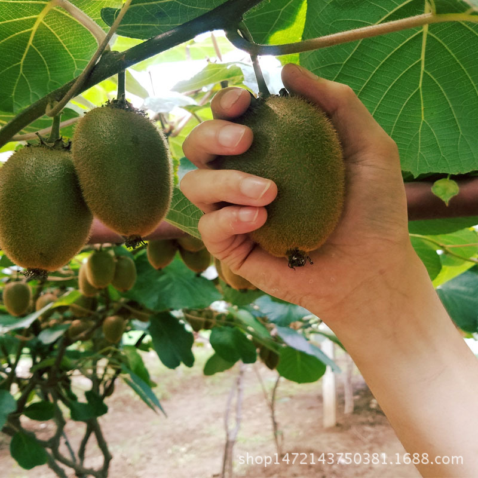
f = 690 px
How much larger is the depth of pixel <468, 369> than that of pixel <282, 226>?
8.5 centimetres

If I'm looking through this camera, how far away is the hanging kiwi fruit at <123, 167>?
33.7 centimetres

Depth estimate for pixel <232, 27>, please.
32.4 centimetres

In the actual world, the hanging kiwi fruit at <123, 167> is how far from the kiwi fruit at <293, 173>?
8.6 centimetres

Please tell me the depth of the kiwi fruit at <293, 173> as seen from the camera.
30.9 centimetres

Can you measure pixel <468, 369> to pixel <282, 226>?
16.2 centimetres

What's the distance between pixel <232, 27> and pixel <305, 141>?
6.5 centimetres

